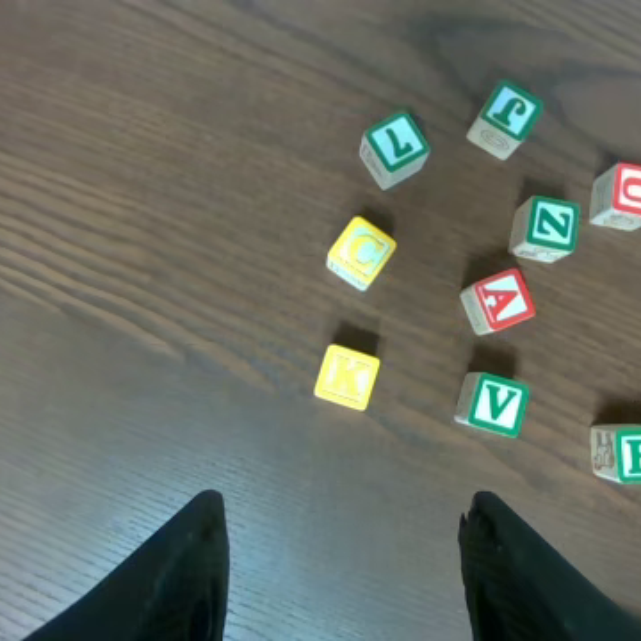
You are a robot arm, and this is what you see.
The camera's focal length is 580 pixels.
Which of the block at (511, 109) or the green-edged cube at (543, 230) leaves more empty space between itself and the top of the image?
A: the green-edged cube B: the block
A
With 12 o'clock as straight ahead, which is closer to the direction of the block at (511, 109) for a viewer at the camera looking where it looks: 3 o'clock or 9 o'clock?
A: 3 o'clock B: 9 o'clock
A
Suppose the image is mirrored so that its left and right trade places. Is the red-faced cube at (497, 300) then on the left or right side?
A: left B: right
A
